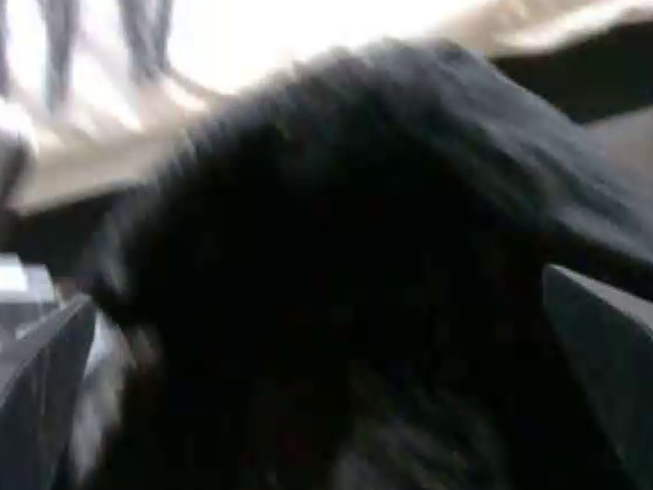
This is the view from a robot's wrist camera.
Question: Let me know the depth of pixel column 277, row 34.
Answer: Approximately 51.9 centimeters.

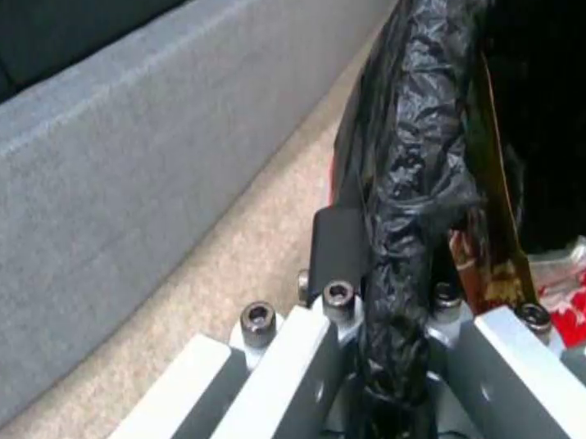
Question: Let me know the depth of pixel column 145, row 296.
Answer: Approximately 42.3 centimeters.

